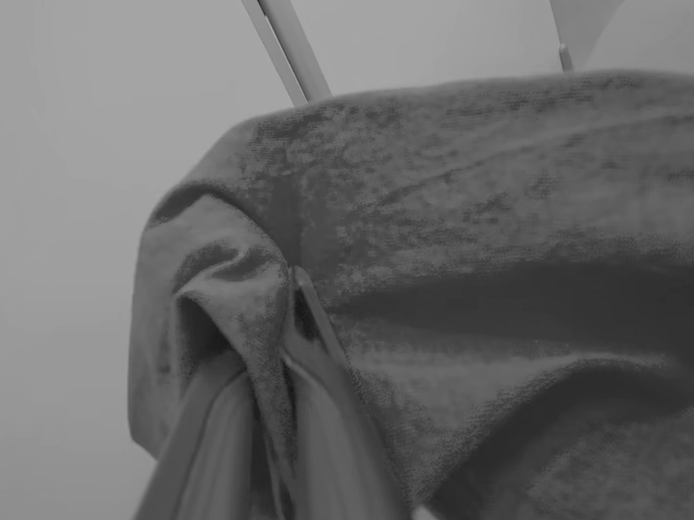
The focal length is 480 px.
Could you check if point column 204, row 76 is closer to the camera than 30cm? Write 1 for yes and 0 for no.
0
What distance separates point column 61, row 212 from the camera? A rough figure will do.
About 45cm.
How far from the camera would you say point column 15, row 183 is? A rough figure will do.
That's 41cm.
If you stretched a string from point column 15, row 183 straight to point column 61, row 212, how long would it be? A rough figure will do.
Just about 5cm.
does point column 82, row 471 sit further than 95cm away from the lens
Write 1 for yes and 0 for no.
0
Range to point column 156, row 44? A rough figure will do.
It's 52cm away.
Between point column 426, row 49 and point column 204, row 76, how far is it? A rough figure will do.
49cm
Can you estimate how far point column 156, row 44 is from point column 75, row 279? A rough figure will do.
They're about 29cm apart.
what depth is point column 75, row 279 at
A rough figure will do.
Estimated at 46cm.
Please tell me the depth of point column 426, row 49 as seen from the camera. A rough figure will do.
Approximately 91cm.
